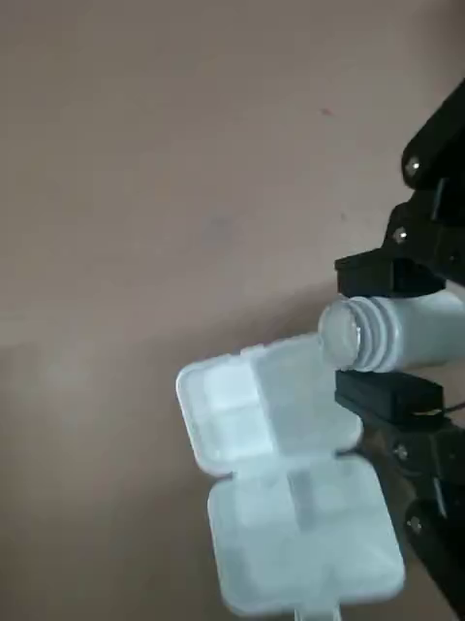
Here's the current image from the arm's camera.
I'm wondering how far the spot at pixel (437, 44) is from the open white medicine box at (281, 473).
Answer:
31.1 centimeters
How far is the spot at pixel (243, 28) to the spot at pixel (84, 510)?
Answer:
38.1 centimeters
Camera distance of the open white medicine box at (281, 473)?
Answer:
23.7 centimeters
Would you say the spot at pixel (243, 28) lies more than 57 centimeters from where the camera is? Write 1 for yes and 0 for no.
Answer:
0
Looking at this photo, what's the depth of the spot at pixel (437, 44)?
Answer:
26.0 centimeters
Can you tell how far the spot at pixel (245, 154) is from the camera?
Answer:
27.6 centimeters
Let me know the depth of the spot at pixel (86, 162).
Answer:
29.7 centimeters
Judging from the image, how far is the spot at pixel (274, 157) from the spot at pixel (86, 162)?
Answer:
14.9 centimeters
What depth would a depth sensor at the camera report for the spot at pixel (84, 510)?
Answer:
27.1 centimeters
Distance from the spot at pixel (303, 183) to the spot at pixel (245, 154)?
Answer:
4.9 centimeters
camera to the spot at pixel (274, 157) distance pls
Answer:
27.2 centimeters
